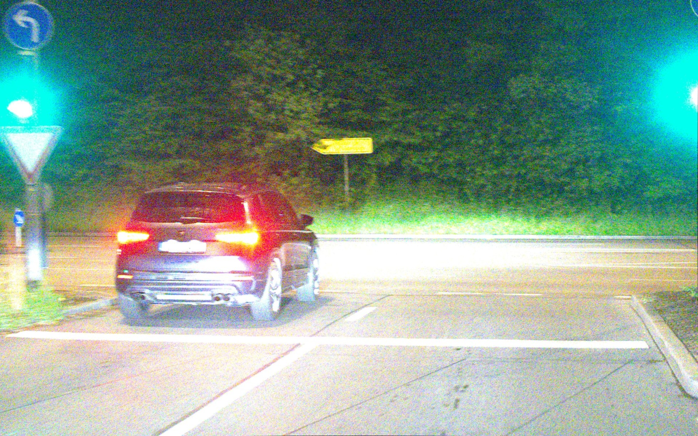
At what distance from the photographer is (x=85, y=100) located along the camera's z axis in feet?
149

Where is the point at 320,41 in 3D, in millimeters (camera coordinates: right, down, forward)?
(-844, -5542, 40386)

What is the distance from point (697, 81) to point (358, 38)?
13.6 metres

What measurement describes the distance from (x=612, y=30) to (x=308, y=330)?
90.2 feet

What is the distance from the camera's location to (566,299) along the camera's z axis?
17.3 meters

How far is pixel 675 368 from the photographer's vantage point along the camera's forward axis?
10.6 metres

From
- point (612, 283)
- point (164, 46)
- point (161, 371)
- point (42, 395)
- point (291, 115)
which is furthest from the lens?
point (164, 46)

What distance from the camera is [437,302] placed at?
16857mm

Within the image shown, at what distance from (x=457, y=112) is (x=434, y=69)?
2.37 meters

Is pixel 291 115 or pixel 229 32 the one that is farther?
pixel 229 32

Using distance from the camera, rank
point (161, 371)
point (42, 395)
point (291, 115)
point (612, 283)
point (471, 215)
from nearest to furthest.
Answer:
1. point (42, 395)
2. point (161, 371)
3. point (612, 283)
4. point (471, 215)
5. point (291, 115)

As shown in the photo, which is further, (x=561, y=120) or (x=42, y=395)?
(x=561, y=120)

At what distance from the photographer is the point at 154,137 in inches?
1715

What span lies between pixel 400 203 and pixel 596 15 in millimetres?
9481

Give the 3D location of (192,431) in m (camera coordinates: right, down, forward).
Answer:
(-0.98, 1.38, 7.94)

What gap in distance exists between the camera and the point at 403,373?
10484 mm

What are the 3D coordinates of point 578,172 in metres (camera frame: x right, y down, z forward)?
(7.43, -1.31, 39.94)

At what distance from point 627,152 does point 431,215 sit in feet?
21.4

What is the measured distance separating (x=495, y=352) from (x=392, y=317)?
10.6 feet

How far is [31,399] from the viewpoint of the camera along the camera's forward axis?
899 cm

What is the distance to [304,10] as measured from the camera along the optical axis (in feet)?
144

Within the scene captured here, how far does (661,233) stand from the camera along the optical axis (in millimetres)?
38243

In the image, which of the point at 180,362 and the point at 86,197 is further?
the point at 86,197
